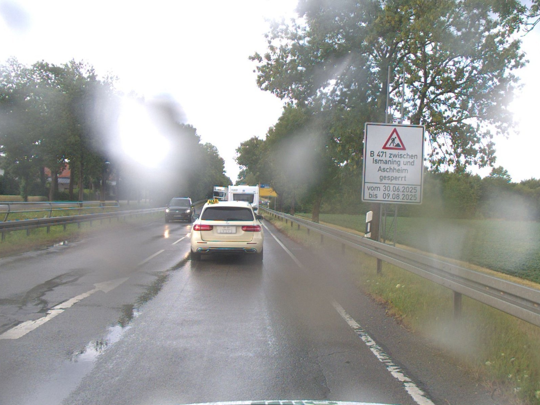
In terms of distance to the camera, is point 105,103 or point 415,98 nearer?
point 415,98

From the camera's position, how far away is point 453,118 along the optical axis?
76.0 feet

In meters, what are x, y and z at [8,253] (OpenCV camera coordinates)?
(-7.13, 1.34, 14.81)

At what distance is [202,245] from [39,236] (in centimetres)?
966

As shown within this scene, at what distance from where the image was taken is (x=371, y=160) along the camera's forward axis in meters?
18.0

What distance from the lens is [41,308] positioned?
7.58m

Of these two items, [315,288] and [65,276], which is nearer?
[315,288]

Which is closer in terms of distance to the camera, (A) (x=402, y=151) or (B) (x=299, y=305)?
(B) (x=299, y=305)

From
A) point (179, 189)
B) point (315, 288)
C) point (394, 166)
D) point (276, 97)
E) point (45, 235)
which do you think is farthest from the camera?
point (179, 189)

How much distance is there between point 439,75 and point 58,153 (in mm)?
36660

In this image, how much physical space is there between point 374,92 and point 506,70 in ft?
17.0

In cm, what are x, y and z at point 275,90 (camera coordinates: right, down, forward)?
(26, -508, 2601)

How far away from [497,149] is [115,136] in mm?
43445

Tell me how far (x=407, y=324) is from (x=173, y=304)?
340 centimetres

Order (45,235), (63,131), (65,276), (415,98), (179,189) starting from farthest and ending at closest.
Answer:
(179,189)
(63,131)
(415,98)
(45,235)
(65,276)

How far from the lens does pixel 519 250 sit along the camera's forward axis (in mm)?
36164

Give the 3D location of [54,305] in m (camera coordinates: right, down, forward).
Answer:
(-3.02, 1.39, 7.64)

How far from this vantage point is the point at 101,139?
4856cm

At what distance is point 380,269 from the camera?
431 inches

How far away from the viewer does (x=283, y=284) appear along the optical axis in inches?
393

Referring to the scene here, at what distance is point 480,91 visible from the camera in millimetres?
22588

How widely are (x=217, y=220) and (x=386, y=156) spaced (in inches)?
294

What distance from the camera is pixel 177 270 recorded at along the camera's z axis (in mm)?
11784
